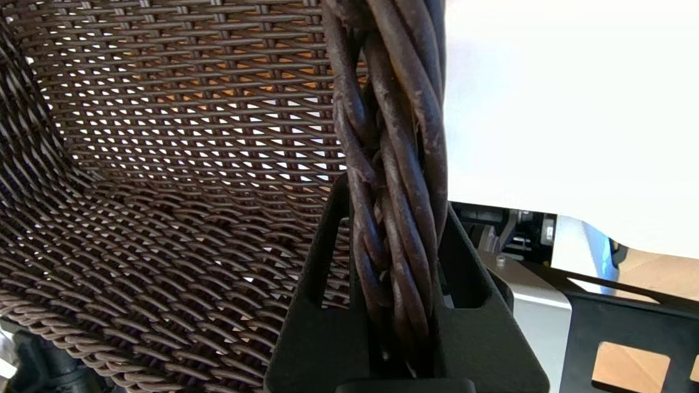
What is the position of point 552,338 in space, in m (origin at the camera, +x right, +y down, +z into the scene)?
(0.185, 0.130, 0.370)

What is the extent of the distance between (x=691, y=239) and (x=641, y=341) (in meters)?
0.09

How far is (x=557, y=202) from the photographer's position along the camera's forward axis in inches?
14.36

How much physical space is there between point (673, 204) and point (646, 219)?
2.1 cm

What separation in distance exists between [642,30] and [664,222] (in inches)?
6.02

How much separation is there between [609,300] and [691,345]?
0.06 meters

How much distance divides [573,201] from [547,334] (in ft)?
0.41

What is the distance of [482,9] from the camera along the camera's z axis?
1.102ft

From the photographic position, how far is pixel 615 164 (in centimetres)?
33.8

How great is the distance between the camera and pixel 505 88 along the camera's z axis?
354mm

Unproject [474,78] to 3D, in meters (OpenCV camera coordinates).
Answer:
(0.110, -0.105, 0.359)

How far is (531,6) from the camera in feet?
1.07

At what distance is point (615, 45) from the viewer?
0.31 metres

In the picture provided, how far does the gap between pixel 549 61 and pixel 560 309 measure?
0.21m

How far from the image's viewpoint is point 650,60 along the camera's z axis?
30.3cm

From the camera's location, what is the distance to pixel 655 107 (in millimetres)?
312

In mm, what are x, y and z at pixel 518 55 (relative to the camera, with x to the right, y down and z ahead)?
(142, -120, 342)

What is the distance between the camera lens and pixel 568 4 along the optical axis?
0.32 metres
